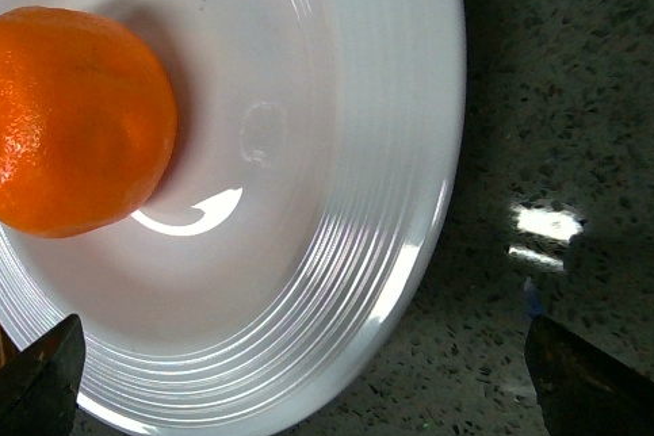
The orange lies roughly 9 cm from the fingertips.
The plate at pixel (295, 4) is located 9 cm from the end effector's fingertips.
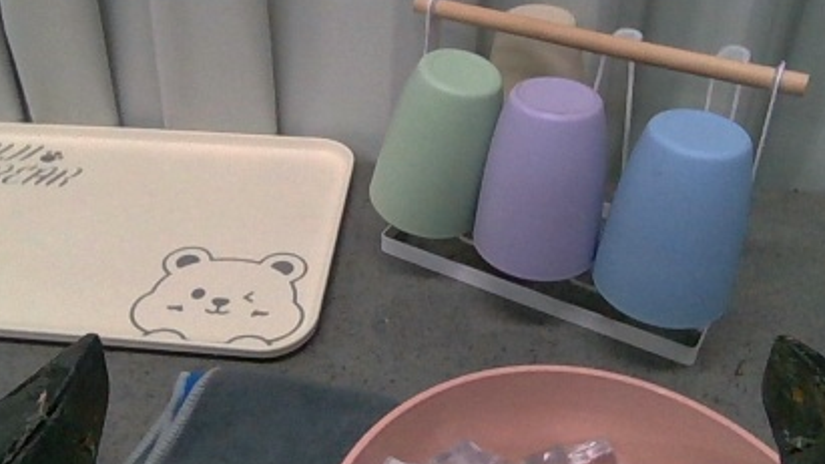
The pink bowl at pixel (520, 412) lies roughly 28 cm from the fingertips.
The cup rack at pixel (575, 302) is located 45 cm from the end effector's fingertips.
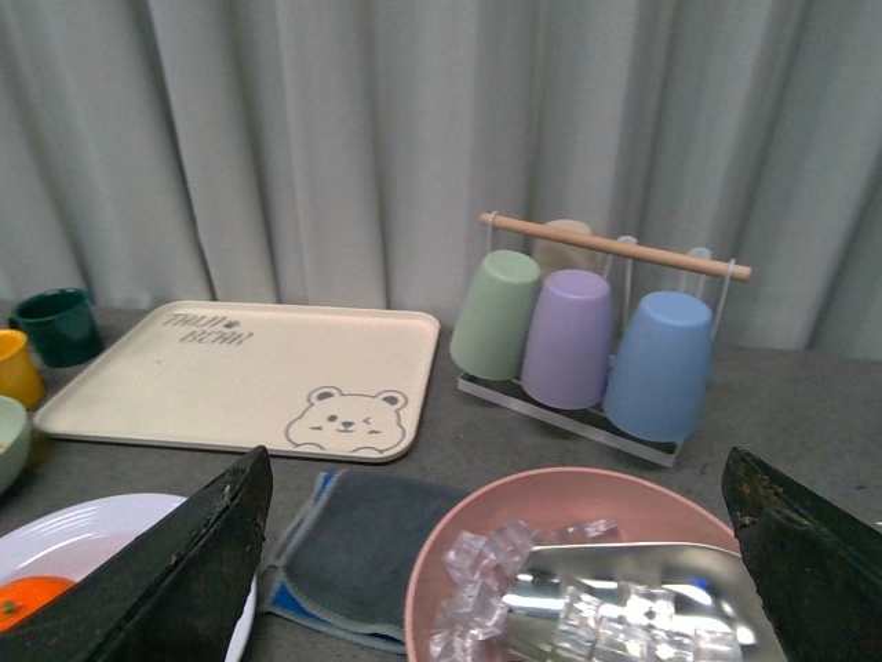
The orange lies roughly 38 cm from the fingertips.
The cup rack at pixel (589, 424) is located 44 cm from the end effector's fingertips.
